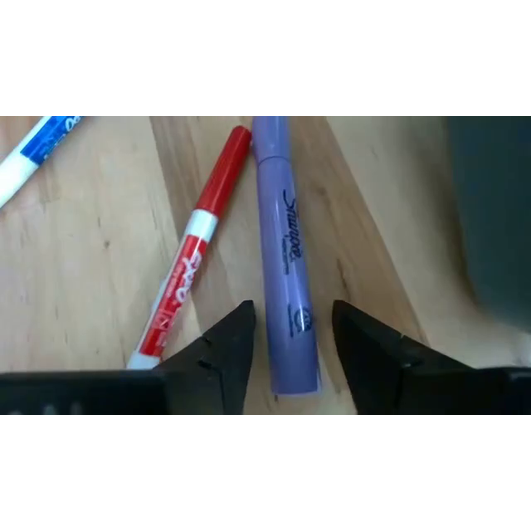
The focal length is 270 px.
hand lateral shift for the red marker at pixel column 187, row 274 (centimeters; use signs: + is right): -4.2
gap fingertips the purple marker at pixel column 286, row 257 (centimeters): 2.8
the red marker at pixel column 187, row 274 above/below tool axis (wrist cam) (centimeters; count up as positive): 1.7
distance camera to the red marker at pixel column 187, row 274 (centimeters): 10.2
